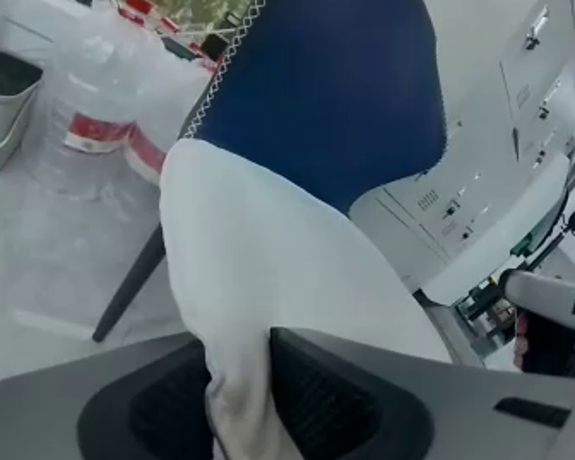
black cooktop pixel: black cooktop not visible
